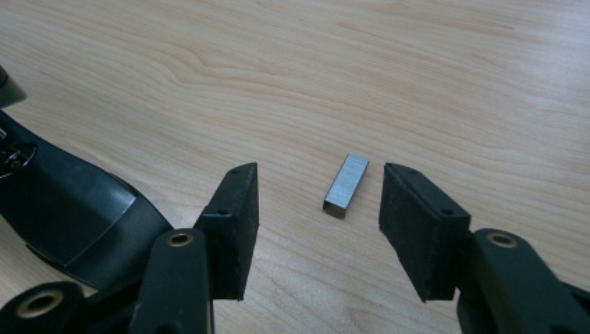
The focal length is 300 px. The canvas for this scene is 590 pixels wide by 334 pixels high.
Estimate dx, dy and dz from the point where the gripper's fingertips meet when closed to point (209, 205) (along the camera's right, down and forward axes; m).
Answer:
(-0.030, 0.003, -0.037)

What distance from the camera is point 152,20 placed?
293 mm

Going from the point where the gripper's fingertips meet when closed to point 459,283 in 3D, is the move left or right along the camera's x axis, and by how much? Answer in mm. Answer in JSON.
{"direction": "right", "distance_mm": 30}

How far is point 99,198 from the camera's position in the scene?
0.154m

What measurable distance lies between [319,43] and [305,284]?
0.657ft

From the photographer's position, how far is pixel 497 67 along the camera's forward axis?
0.233 m

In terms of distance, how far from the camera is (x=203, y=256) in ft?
0.197

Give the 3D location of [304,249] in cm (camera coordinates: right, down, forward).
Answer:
(0.5, 4.1, 15.0)

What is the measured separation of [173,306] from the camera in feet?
0.158

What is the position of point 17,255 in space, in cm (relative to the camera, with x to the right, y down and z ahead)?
(-14.0, 4.5, 15.2)

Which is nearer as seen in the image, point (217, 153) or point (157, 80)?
point (217, 153)

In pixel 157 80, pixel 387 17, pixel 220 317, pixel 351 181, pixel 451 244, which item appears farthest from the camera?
pixel 387 17

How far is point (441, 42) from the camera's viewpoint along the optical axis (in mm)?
256

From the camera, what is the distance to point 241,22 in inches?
11.18

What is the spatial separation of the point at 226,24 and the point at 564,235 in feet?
0.961

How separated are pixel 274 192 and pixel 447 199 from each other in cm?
10.6

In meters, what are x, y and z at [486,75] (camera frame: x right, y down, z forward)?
(0.145, -0.069, 0.227)

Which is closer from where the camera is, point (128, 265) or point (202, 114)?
point (128, 265)

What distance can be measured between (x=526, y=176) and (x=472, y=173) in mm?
30

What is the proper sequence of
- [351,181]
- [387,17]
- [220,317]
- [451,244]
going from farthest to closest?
1. [387,17]
2. [351,181]
3. [220,317]
4. [451,244]

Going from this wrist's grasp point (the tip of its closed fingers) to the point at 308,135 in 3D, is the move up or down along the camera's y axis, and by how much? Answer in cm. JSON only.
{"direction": "up", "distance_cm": 2.7}

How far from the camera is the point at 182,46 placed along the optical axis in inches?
10.36

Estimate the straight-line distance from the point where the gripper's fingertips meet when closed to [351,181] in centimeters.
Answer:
5.4

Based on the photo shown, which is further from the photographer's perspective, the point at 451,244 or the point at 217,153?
the point at 217,153

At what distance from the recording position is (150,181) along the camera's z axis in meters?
0.177

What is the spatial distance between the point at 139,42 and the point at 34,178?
15.9cm
